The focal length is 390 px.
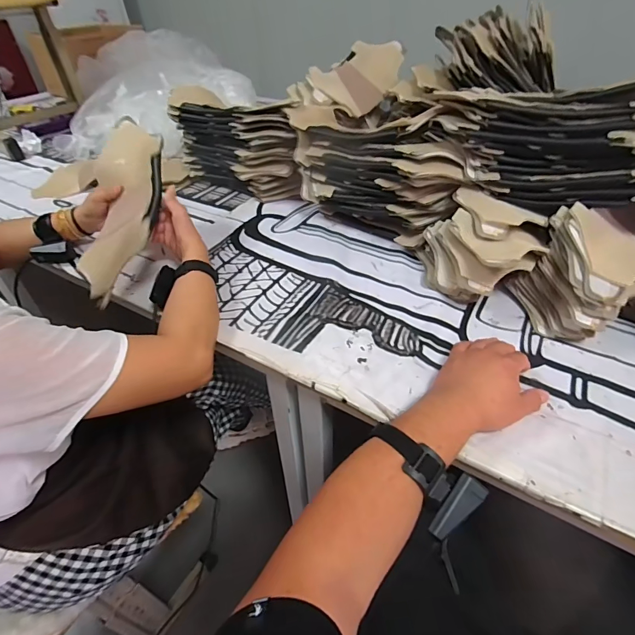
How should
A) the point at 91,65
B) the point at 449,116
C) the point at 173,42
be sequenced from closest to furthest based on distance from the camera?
the point at 449,116 < the point at 91,65 < the point at 173,42

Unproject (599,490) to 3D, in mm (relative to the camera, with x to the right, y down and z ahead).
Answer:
(293, 180, 405)

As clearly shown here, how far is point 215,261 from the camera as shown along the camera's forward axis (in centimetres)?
74.0

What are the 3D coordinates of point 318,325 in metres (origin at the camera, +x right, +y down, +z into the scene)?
(0.002, 0.012, 0.593)

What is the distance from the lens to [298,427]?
65.7cm

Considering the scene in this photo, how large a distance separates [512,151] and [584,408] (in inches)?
15.07

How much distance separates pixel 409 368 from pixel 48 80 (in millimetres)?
2180

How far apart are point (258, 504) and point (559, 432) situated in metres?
1.055

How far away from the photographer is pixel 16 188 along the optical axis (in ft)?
3.363

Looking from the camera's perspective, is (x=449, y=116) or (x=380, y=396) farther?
(x=449, y=116)

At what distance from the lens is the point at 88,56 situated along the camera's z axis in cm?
144.8

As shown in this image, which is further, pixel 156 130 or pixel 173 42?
pixel 173 42

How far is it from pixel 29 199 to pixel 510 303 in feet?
3.662

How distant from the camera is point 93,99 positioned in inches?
46.51

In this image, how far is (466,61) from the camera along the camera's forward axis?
839 mm

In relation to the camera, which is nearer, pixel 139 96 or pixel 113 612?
pixel 113 612

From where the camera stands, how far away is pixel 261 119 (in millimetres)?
809

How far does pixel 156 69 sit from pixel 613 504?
153.8 cm

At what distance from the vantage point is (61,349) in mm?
415

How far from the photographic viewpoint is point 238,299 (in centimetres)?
65.2

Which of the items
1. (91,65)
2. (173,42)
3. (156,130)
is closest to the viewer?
(156,130)

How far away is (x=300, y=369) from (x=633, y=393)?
1.430ft

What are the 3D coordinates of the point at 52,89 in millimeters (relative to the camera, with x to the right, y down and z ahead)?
(-1217, -1046, 1787)
